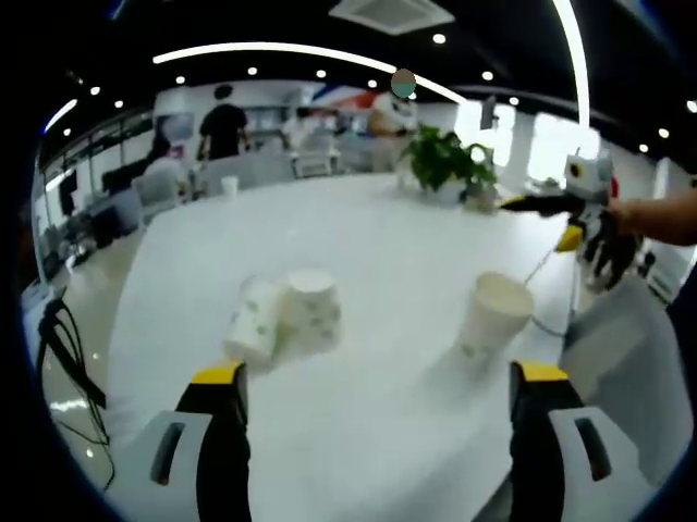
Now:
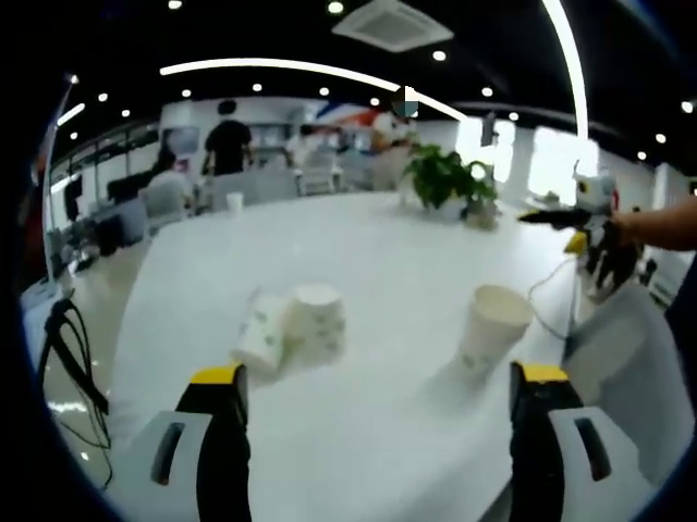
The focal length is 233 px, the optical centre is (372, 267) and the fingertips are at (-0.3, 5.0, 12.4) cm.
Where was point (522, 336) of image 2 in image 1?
[523, 328]
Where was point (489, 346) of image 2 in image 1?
[489, 336]
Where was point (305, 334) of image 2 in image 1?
[299, 322]
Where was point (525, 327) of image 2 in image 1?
[526, 319]
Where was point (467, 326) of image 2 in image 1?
[467, 315]
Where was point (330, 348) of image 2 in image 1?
[325, 336]
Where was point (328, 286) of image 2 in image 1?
[323, 271]
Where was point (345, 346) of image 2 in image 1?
[341, 334]
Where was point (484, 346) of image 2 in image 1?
[484, 336]
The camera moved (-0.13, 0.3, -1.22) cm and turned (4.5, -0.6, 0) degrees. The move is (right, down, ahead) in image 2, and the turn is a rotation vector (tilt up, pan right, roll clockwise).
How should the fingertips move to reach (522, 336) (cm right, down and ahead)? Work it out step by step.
Match in image 1: (523, 328)
Lens distortion: too large to triangulate
Depth: about 19.6 cm
Right of the camera: about 15.4 cm
Down from the camera: about 7.1 cm
From the fingertips = (right, down, depth) - fingertips = (15.4, 7.1, 19.6) - (-0.3, 5.0, 12.4) = (15.7, 2.1, 7.2) cm
Between the fingers? no
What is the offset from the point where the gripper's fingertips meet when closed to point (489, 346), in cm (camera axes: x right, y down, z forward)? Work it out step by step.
Match in image 1: (489, 336)
Lens distortion: too large to triangulate
Depth: about 20.7 cm
Right of the camera: about 12.0 cm
Down from the camera: about 8.1 cm
From the fingertips = (right, down, depth) - fingertips = (12.0, 8.1, 20.7) - (-0.3, 5.0, 12.4) = (12.3, 3.1, 8.3) cm
Between the fingers? no
